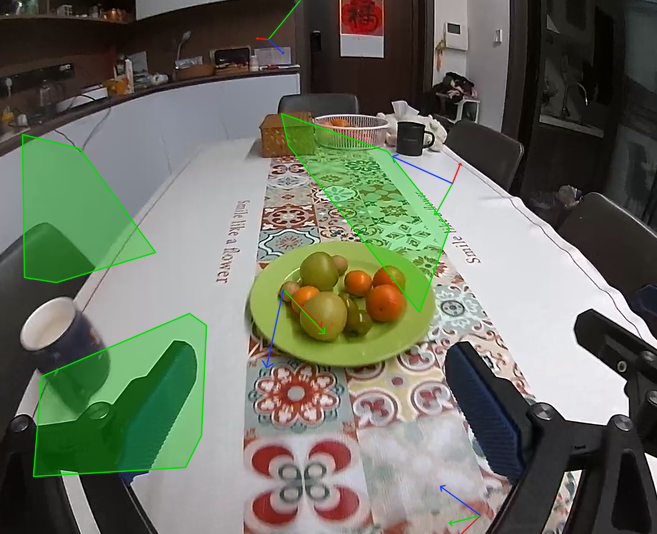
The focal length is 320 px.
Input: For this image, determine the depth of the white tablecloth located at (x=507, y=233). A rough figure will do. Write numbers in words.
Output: Fifty-four centimetres.
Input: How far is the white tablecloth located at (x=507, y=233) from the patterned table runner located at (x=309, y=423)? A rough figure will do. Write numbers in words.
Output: Forty-nine centimetres.
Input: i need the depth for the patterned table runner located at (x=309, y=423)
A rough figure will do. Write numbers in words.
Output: Twenty-seven centimetres.
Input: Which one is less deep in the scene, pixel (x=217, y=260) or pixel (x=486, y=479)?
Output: Pixel (x=486, y=479).
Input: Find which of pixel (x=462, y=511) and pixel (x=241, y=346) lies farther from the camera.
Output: Pixel (x=241, y=346).
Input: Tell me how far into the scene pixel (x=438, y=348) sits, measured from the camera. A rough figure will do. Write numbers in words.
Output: Thirty-three centimetres.
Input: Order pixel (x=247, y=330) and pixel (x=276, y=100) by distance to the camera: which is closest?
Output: Pixel (x=247, y=330).
